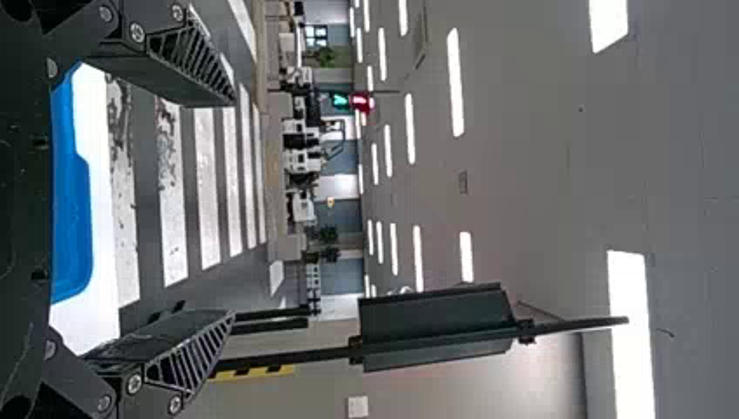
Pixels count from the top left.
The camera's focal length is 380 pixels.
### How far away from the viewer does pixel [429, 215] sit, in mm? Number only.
5689

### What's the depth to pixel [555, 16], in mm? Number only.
2519

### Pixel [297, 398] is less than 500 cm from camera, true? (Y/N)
Y

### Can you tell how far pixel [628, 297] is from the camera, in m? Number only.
2.035

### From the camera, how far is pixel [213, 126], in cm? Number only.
348.9

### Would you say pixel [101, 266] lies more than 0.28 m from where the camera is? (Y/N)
Y

